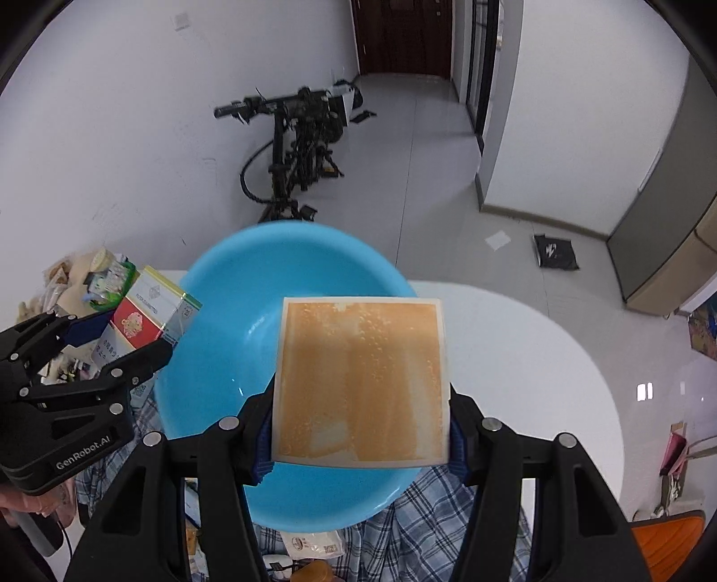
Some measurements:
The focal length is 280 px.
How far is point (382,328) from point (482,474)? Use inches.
about 2.1 inches
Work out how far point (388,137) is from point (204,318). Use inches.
about 76.7 inches
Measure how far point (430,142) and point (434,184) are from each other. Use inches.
about 20.4 inches
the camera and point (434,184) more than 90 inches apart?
no
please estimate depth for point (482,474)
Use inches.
about 2.2 inches
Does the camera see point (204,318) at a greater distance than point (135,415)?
no
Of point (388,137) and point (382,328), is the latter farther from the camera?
no
